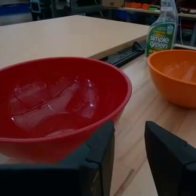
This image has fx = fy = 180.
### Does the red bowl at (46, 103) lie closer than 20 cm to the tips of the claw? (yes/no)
No.

